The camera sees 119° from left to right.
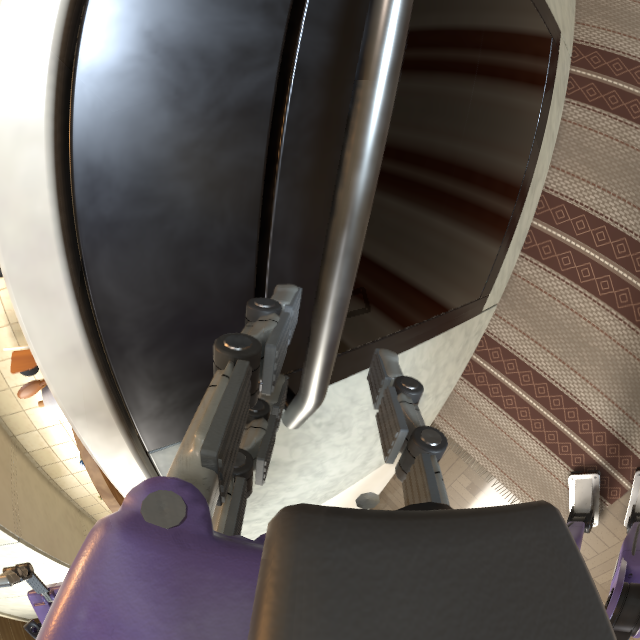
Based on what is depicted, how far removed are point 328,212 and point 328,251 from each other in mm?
58

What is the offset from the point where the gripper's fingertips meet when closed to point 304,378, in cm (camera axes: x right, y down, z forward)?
(-1.7, 1.4, 6.9)

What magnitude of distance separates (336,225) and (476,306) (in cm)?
45.7

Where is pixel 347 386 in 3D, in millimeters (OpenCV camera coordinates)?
(35, 84, 380)

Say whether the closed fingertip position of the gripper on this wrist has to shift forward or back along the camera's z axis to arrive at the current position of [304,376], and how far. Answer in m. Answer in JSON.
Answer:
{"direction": "forward", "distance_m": 0.069}

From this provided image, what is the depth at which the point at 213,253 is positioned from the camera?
177 mm

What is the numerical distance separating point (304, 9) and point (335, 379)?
0.337m

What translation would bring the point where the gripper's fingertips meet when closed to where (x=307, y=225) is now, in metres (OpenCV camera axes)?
(-0.015, -0.094, 0.054)

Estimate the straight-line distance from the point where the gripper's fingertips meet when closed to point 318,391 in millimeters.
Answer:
75

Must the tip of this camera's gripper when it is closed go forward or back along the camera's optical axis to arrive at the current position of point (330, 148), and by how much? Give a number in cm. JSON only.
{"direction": "forward", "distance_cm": 2.8}

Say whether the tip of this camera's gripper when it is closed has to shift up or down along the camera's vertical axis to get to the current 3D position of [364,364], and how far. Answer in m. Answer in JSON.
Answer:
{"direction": "down", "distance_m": 0.025}

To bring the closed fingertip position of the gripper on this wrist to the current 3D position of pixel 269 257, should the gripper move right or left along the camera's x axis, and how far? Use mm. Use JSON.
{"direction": "left", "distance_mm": 40}

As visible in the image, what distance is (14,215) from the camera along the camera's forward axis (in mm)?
80

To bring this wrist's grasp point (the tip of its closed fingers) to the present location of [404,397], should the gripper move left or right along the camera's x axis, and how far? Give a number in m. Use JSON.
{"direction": "right", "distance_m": 0.031}

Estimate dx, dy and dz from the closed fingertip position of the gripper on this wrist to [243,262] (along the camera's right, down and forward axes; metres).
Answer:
(-0.056, -0.066, 0.042)

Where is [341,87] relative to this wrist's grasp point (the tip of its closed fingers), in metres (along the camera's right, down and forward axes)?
(0.008, -0.176, 0.004)

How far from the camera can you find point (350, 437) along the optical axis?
495 mm

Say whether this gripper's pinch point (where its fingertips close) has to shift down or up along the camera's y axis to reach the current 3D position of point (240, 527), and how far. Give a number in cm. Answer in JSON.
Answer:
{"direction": "down", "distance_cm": 4.9}

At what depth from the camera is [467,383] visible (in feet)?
2.819

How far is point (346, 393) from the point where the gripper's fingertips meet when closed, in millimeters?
249
